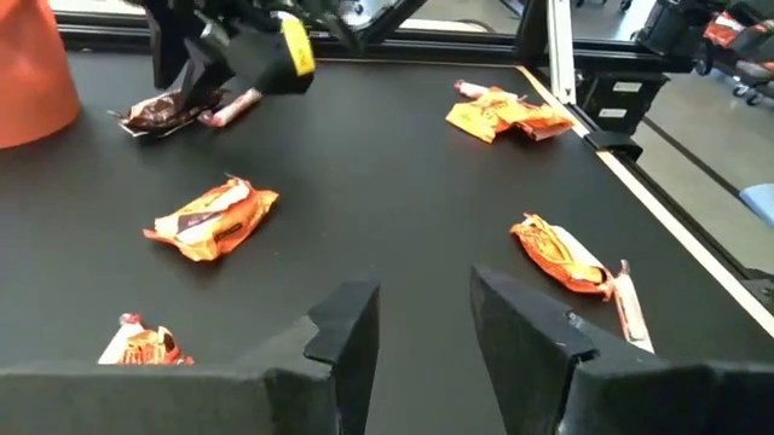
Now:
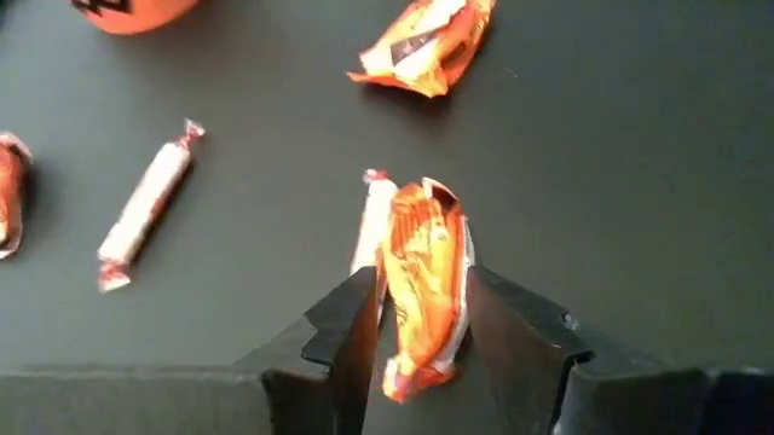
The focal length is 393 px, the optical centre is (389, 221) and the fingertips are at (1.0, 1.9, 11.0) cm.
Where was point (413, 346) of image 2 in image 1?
out of view
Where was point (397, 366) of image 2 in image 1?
out of view
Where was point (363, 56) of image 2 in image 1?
[157, 220]
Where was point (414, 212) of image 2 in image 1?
[140, 353]
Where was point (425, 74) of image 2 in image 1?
[199, 243]
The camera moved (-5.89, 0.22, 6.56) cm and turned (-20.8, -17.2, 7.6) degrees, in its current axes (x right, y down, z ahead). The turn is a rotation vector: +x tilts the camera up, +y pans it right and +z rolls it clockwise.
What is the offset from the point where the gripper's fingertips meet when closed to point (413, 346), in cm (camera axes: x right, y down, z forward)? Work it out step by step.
Match in image 1: out of view, so can't triangulate
Estimated depth ≈ 11.7 cm
Right of the camera = (x - centre x) * depth / focal length = (413 - 389) * 11.7 / 393 = 0.7 cm
Down from the camera = (y - centre y) * depth / focal length = (346 - 221) * 11.7 / 393 = 3.7 cm
Offset = (right, down, depth) - fingertips = (0.7, 3.7, 11.7) - (1.0, 1.9, 11.0) = (-0.3, 1.8, 0.7) cm
Between the fingers? no
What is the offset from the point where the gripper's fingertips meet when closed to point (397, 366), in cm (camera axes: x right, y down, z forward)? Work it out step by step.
Match in image 1: out of view, so can't triangulate
Estimated depth ≈ 11.6 cm
Right of the camera = (x - centre x) * depth / focal length = (397 - 389) * 11.6 / 393 = 0.2 cm
Down from the camera = (y - centre y) * depth / focal length = (366 - 221) * 11.6 / 393 = 4.3 cm
Offset = (right, down, depth) - fingertips = (0.2, 4.3, 11.6) - (1.0, 1.9, 11.0) = (-0.8, 2.4, 0.6) cm
Between the fingers? no
